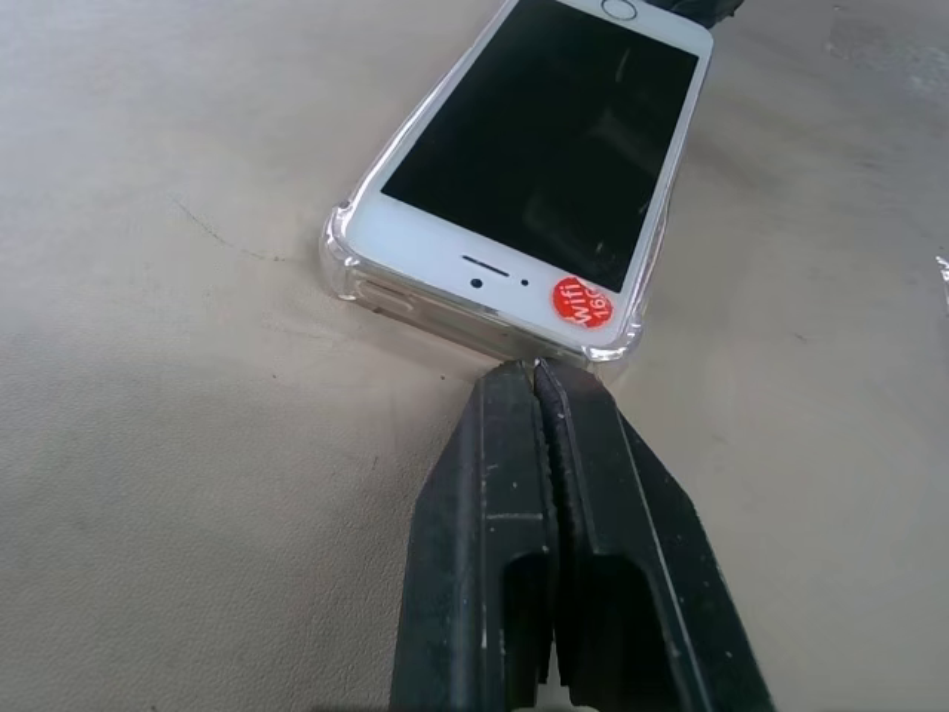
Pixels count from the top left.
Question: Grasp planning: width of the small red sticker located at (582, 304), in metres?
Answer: approximately 0.011 m

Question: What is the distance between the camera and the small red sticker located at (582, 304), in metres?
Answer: approximately 0.106 m

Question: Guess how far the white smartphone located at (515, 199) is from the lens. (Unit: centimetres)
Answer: approximately 11.6 cm

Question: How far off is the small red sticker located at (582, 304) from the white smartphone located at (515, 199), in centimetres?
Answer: approximately 2.7 cm

